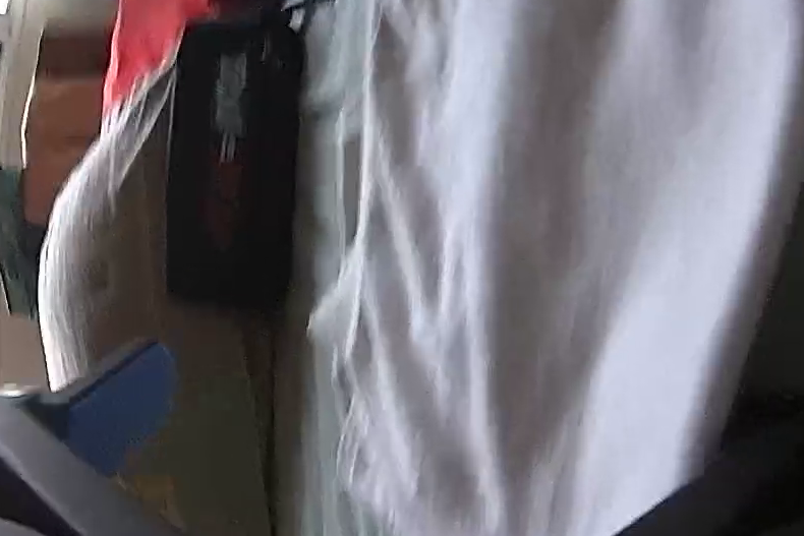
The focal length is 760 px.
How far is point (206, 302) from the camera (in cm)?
50.0
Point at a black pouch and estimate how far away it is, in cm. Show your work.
Location: (238, 72)
Edge pixels: (224, 306), (241, 18)
Apparent size = √((241 - 224)² + (306 - 18)²) = 289 px
True size ≈ 19.8 cm
Distance = focal length × true size / apparent size = 760 × 19.8 / 289 = 52.1 cm
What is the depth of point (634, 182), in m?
0.136
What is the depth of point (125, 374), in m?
0.122
